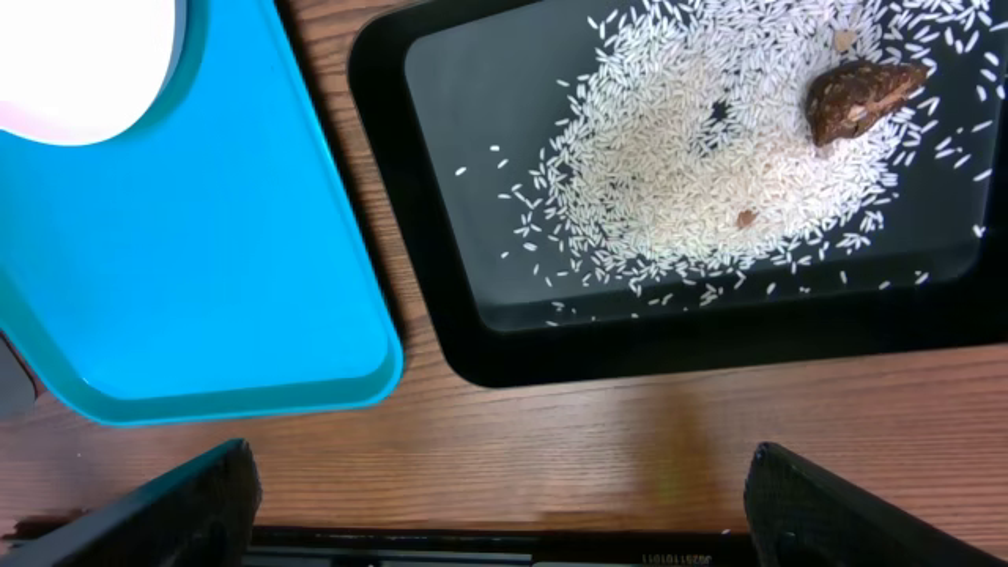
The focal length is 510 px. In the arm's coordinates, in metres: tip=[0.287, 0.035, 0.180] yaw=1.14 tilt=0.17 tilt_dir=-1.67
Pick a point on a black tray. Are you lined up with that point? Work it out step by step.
Black tray: pixel (432, 133)
Spot straight below the gripper: (562, 181)
Error right in the image ≈ -0.067 m
Error up in the image ≈ 0.021 m
Image right, in the arm's axes = (cos(yaw), sin(yaw)) = (cos(1.14), sin(1.14)) = (0.418, 0.909)
Image up, in the arm's axes = (-sin(yaw), cos(yaw)) = (-0.909, 0.418)
Move = error right × image right + error up × image up = -0.067 × (0.418, 0.909) + 0.021 × (-0.909, 0.418) = (-0.047, -0.052) m
Target = tip + move = (0.287, 0.035) + (-0.047, -0.052) = (0.240, -0.017) m
Length of the move = √((-0.047)² + (-0.052)²) = 0.070 m
Lined up (within 0.02 m)? 0.070 ≥ 0.02, so no
